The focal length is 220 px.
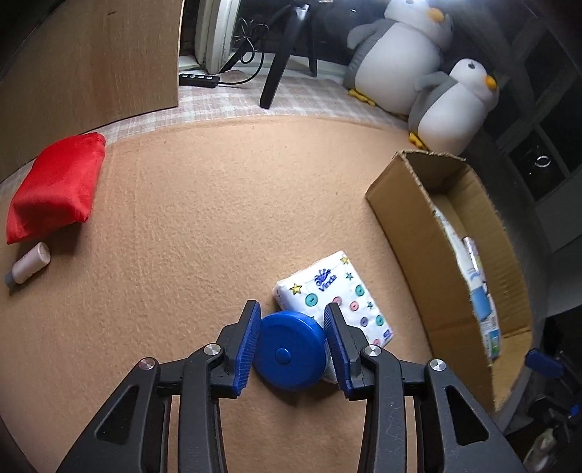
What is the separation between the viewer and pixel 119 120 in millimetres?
183

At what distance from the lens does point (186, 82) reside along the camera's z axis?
0.775 ft

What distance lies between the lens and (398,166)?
164 millimetres

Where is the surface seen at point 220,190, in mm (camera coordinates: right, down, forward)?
(-60, -49, 177)

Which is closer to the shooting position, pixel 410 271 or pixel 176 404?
pixel 176 404

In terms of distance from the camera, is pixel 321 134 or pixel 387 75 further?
pixel 387 75

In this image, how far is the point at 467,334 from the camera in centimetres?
12.5

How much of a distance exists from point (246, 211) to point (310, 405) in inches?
6.10

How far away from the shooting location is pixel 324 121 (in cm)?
26.1

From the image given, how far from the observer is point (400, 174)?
16.5cm

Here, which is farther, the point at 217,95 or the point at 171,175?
the point at 217,95

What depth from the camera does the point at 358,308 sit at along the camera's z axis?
135mm

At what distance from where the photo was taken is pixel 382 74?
27.5 centimetres

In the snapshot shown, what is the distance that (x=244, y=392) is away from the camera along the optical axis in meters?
0.121

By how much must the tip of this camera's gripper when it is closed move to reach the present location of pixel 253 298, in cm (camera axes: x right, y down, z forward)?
(-2.6, 0.0, 1.9)

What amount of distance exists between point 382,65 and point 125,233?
430 millimetres

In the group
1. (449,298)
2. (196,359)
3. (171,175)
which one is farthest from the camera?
(171,175)

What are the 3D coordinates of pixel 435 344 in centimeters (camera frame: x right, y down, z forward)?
(13.1, 8.8, 16.0)

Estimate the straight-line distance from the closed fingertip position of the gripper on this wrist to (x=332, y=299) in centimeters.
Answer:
2.5

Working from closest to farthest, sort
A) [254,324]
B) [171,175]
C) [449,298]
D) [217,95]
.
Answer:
1. [254,324]
2. [449,298]
3. [171,175]
4. [217,95]

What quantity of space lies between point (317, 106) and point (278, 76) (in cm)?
8.0

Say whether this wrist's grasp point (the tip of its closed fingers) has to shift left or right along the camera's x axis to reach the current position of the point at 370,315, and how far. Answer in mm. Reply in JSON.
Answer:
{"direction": "right", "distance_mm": 52}

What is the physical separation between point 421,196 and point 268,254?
127mm

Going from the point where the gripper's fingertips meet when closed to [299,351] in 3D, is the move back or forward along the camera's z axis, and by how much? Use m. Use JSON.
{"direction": "back", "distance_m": 0.021}

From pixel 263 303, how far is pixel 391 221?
134 mm

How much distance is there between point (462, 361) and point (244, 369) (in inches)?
7.01

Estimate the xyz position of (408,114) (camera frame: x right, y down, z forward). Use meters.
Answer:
(0.222, -0.256, 0.330)
